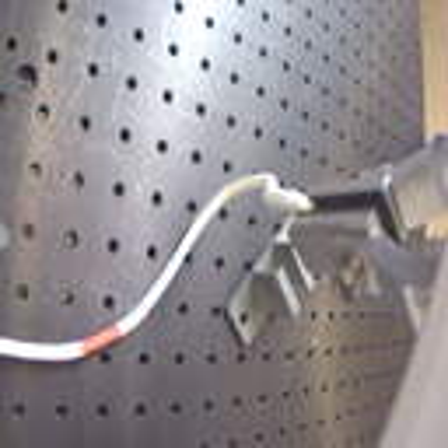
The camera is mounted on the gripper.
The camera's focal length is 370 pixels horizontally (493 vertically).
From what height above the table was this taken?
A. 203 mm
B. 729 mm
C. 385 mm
A
